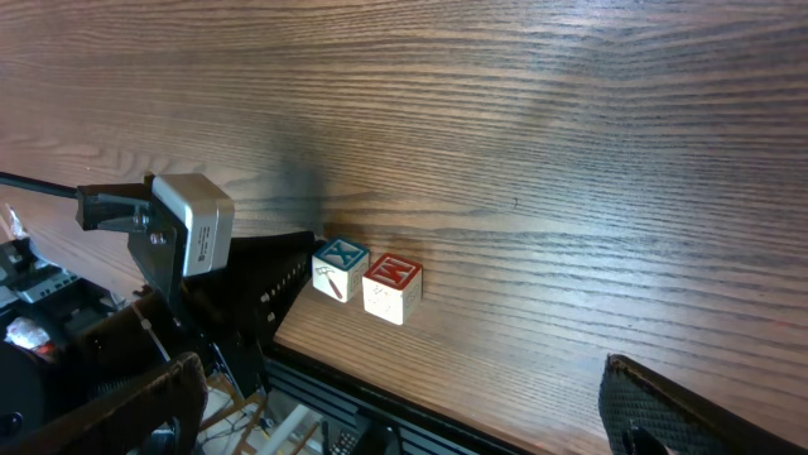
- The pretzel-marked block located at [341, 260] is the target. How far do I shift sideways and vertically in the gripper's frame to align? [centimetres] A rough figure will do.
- left 4 centimetres / down 7 centimetres
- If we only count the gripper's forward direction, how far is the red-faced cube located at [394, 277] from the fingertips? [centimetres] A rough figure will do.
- ~15 centimetres
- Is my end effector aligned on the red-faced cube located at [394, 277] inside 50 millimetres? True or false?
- false
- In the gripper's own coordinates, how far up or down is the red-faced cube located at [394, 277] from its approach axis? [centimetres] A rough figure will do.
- down 7 centimetres
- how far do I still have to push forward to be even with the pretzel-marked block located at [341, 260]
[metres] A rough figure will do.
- ~0.18 metres
